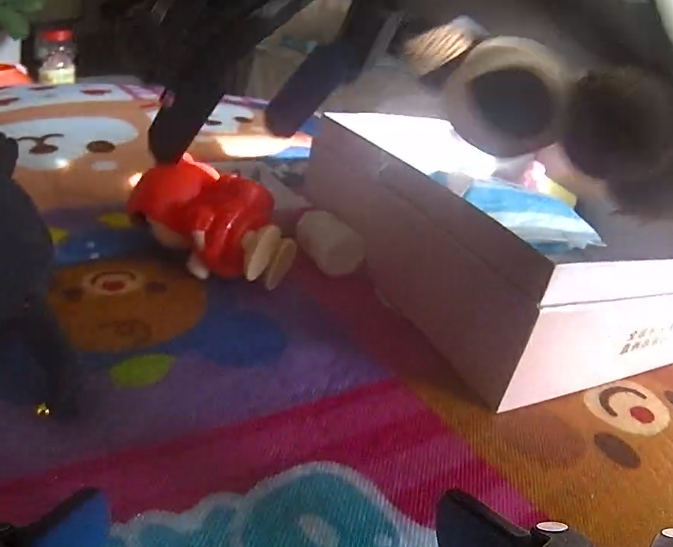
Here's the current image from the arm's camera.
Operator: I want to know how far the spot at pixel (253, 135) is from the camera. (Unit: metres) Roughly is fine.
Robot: 0.48m
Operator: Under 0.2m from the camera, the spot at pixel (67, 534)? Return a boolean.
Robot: true
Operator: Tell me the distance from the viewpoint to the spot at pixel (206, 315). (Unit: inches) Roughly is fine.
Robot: 10in
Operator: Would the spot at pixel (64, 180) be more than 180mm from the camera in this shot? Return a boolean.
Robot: true
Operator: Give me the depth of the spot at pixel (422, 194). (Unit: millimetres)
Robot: 260mm
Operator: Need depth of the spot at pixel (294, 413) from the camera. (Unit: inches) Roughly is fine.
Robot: 8in
